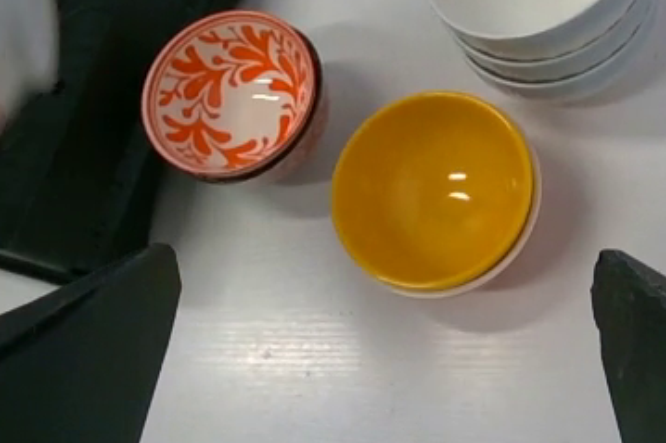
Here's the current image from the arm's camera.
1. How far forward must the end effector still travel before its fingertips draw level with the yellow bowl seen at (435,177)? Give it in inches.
7.5 inches or so.
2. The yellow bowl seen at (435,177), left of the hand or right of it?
Looks like right.
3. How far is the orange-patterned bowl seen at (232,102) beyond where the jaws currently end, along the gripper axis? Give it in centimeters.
27.8 centimeters forward.
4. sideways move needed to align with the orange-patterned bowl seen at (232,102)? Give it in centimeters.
Probably 11.6 centimeters left.
